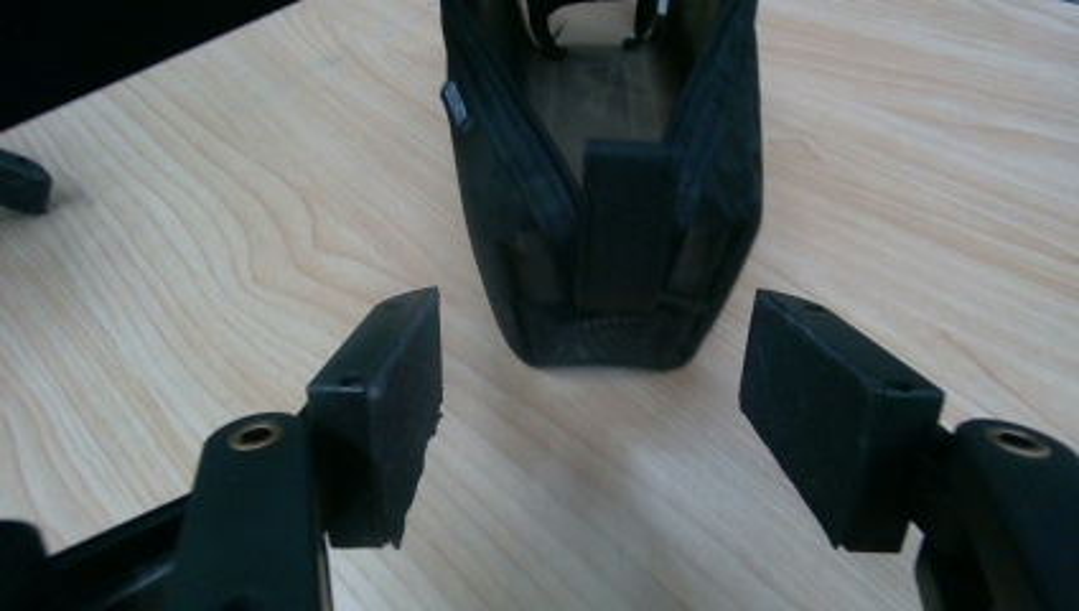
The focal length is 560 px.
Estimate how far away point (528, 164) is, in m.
0.126
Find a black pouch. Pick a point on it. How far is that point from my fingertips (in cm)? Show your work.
Where the fingertips would meet: at (582, 337), depth: about 11.2 cm
Black pouch: at (650, 225), depth: about 11.5 cm
Ahead = object depth - fingertip depth = 11.5 - 11.2 = 0.3 cm
Right of the fingertips: about 1.4 cm
Down from the fingertips: about -2.3 cm
Total distance = sqrt(ahead^2 + right^2 + down^2) = sqrt(0.3^2 + 1.4^2 + (-2.3)^2) = 2.7 cm
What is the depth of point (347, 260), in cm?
20.7
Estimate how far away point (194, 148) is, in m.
0.260
